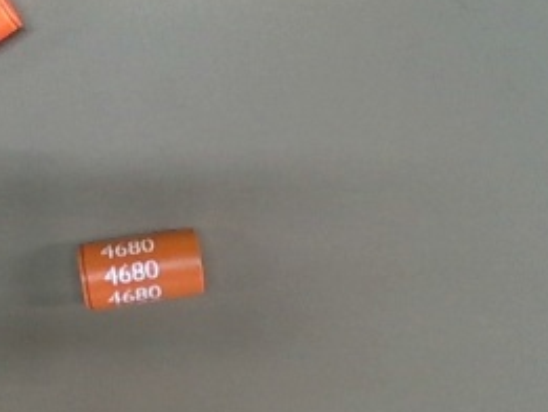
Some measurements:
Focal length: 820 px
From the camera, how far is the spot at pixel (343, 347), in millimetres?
608 millimetres
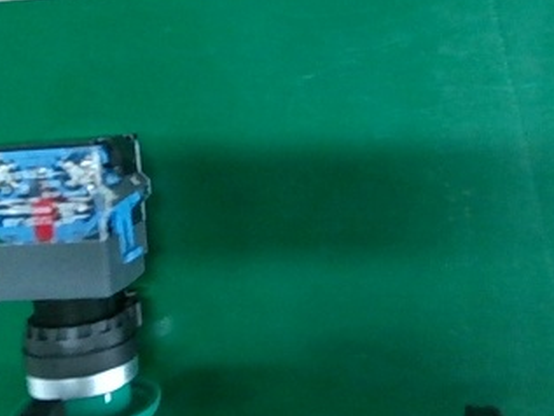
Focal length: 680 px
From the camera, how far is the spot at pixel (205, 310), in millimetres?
192 millimetres
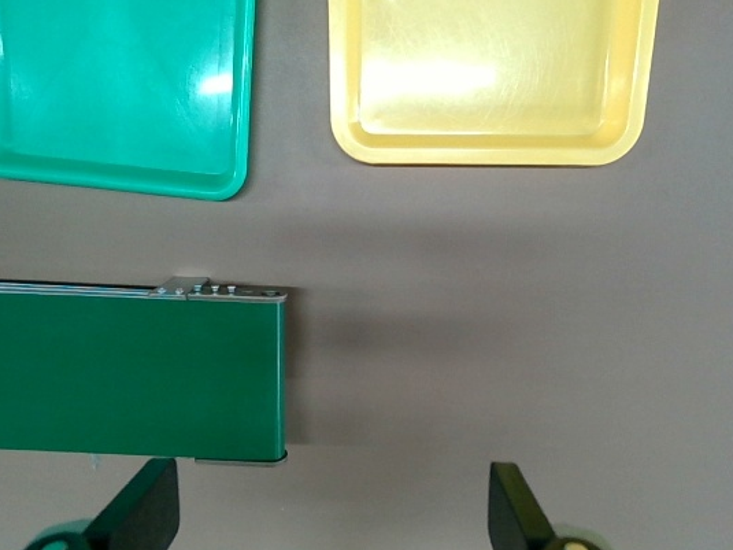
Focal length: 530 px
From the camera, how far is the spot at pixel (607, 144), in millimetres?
456 millimetres
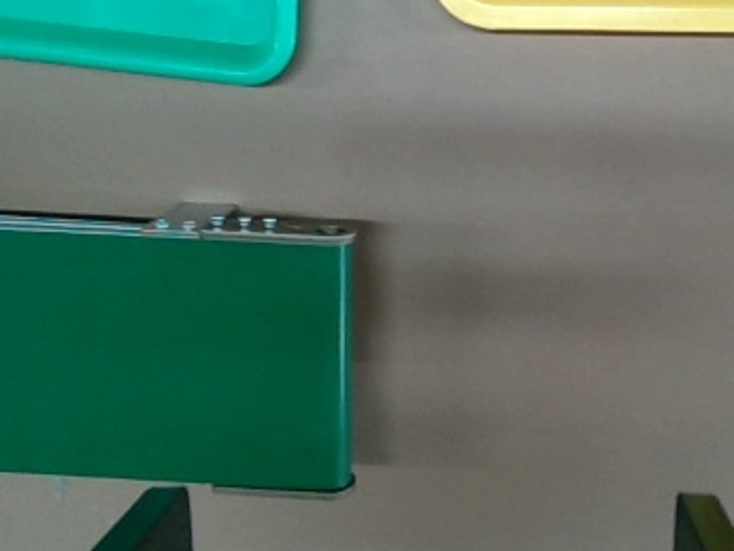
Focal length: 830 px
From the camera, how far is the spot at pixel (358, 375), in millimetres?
548 millimetres
